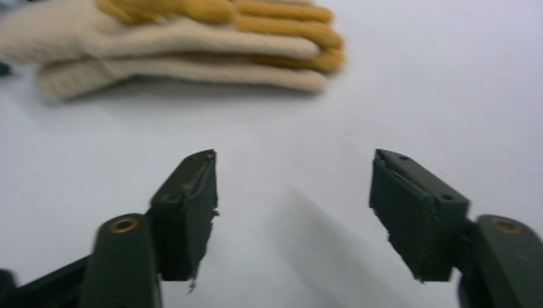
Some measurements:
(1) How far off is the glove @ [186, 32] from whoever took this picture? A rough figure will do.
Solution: ~15 centimeters.
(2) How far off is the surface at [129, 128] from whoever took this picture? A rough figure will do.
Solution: ~17 centimeters.
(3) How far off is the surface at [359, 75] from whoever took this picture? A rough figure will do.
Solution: ~19 centimeters.
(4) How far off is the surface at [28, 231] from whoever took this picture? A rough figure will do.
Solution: ~14 centimeters.
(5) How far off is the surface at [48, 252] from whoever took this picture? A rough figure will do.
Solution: ~13 centimeters.
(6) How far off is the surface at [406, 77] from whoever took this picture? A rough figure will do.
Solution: ~19 centimeters.
